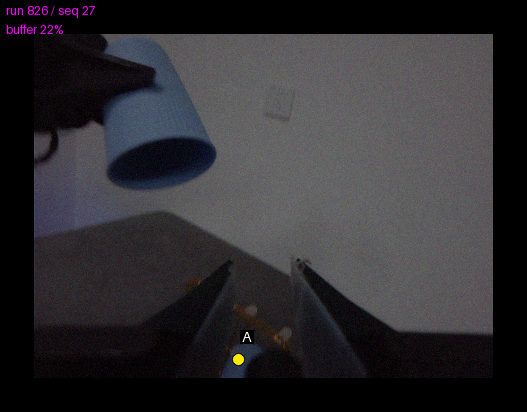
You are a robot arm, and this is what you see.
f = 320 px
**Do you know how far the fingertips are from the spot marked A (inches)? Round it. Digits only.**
16

